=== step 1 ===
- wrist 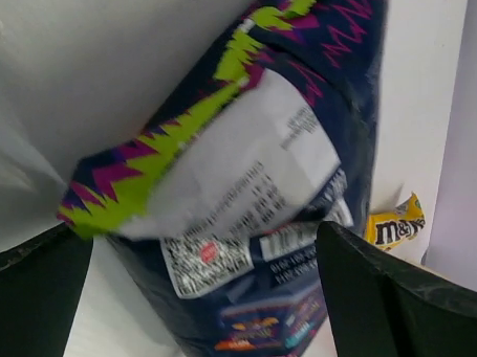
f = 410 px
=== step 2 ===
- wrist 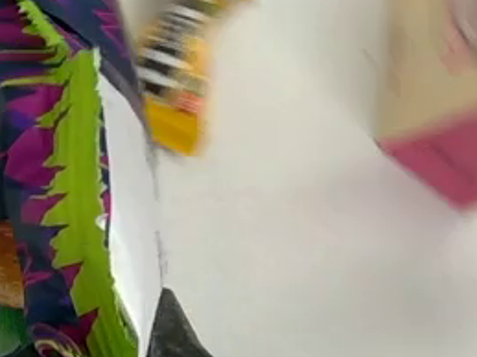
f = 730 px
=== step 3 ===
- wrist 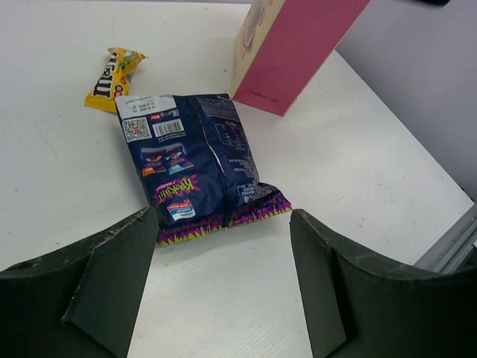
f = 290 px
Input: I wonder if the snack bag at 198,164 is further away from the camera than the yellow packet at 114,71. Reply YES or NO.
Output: NO
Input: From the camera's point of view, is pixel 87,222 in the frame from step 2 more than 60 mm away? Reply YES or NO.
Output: YES
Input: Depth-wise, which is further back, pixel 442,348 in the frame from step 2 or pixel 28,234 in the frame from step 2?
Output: pixel 442,348 in the frame from step 2
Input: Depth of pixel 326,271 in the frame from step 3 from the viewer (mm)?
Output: 91 mm
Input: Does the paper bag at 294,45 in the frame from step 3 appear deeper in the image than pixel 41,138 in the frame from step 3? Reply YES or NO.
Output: YES
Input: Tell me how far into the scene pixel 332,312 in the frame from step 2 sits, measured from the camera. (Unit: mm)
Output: 454 mm
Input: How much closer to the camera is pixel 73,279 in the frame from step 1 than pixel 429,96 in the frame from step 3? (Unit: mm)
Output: 562 mm
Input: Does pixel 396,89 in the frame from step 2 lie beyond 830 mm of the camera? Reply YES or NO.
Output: NO
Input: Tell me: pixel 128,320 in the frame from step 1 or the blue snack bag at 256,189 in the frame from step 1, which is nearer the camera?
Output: the blue snack bag at 256,189 in the frame from step 1
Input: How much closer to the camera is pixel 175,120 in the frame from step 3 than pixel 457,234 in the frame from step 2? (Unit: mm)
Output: 193 mm
